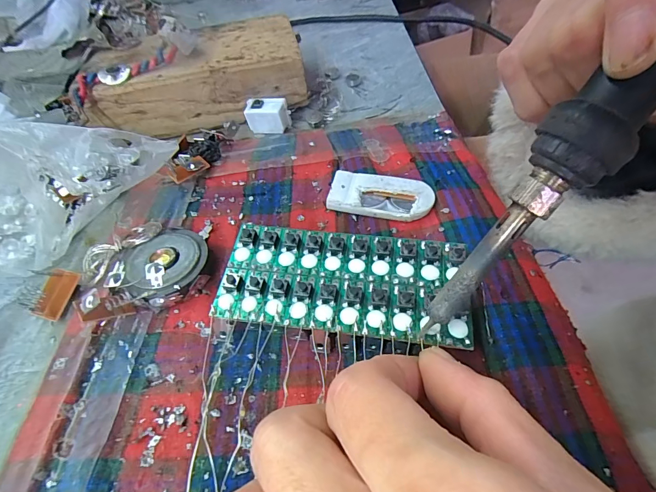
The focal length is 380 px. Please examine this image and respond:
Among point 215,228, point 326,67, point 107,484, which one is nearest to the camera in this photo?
point 107,484

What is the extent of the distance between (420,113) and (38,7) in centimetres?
39.7

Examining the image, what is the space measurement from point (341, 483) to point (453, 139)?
198mm

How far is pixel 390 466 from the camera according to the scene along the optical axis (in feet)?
0.208

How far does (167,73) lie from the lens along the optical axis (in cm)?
22.8

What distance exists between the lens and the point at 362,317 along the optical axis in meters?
0.136

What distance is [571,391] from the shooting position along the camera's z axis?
12.4cm

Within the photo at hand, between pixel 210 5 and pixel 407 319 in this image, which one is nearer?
pixel 407 319

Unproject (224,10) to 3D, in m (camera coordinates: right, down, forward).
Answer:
(-0.120, -0.272, 0.433)

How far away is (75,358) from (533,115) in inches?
7.62

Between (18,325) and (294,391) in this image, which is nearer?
(294,391)

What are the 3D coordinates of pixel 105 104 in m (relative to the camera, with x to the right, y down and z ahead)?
(-0.135, -0.086, 0.227)

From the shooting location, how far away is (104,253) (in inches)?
6.84

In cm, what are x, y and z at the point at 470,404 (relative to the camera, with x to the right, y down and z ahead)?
(3.6, 4.1, 9.6)

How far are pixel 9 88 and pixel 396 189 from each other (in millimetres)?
325

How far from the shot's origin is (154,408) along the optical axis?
0.439 feet

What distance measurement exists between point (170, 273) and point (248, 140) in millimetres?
113

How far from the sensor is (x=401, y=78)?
0.930ft

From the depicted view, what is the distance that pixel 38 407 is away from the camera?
0.134m

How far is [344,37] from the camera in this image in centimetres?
34.5

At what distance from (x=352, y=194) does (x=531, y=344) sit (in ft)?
0.326

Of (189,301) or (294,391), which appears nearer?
(294,391)

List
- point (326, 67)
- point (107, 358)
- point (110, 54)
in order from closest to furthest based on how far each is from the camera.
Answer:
point (107, 358) < point (110, 54) < point (326, 67)
